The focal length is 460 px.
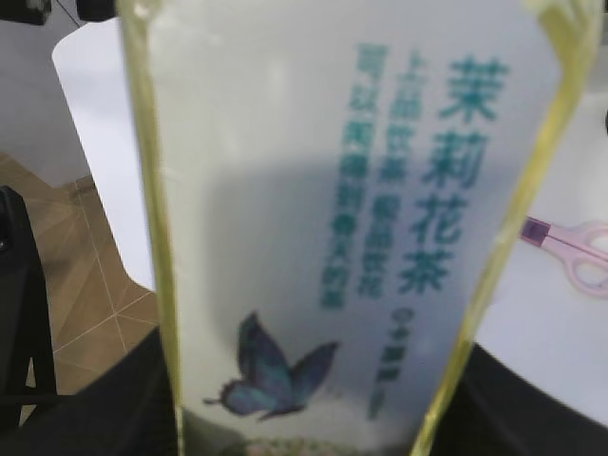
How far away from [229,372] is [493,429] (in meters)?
0.037

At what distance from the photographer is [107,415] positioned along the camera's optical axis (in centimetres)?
6.9

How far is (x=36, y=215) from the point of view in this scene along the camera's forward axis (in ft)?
5.610

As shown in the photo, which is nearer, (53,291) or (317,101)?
(317,101)

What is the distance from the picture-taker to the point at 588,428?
64 mm

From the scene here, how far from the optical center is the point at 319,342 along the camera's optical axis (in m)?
0.062

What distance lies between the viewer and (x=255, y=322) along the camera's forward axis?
0.061 m

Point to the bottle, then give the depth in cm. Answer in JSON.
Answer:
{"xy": [332, 190], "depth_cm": 5.0}

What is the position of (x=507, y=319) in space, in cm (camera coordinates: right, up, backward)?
(14.1, -7.6, -32.6)

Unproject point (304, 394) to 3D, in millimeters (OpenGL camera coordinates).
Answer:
(0, -26, -67)

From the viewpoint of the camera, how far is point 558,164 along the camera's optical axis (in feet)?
1.222

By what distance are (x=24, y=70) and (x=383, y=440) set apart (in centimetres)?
129.9

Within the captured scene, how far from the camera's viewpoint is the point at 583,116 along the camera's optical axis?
38.7 cm

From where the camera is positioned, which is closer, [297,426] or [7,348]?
[297,426]

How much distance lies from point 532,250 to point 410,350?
32.0 cm

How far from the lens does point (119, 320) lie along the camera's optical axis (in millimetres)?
1386

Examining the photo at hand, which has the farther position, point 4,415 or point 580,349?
point 4,415
